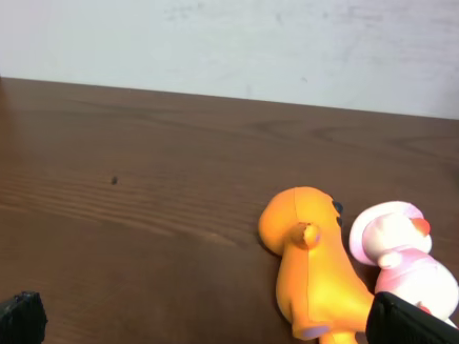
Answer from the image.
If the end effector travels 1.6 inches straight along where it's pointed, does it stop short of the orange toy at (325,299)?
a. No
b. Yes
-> b
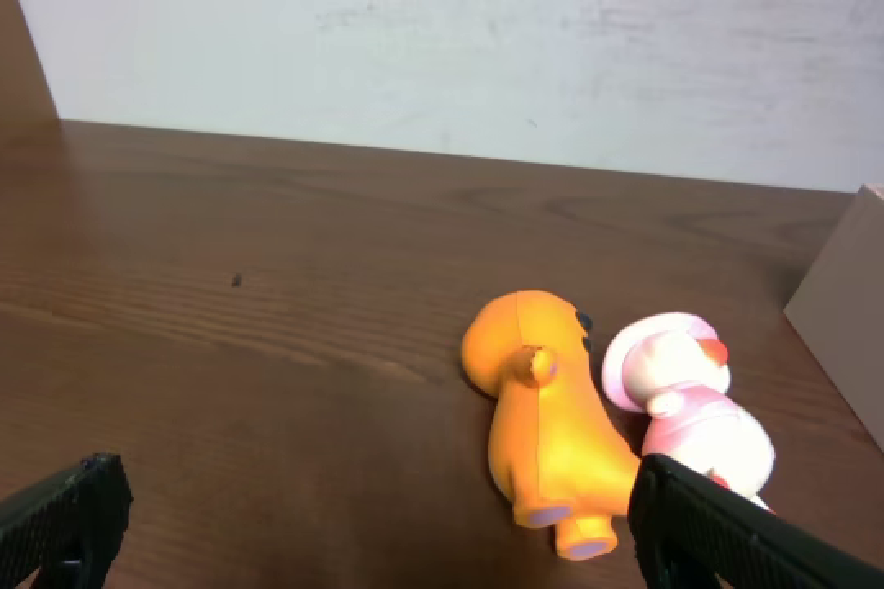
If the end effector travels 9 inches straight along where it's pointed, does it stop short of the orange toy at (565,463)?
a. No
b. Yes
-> a
